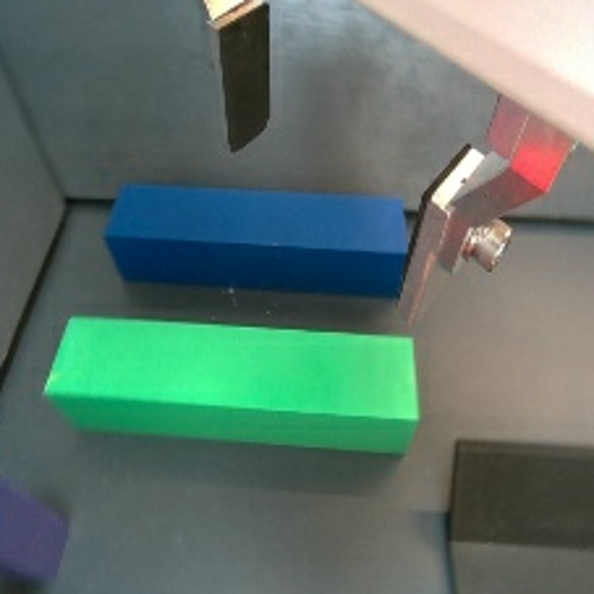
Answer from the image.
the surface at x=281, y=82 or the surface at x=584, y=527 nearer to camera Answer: surface at x=584, y=527
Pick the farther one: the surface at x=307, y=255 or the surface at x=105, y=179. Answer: surface at x=105, y=179
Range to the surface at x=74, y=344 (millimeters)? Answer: 233
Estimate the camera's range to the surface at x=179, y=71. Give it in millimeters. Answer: 309
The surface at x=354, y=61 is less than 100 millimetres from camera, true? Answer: no
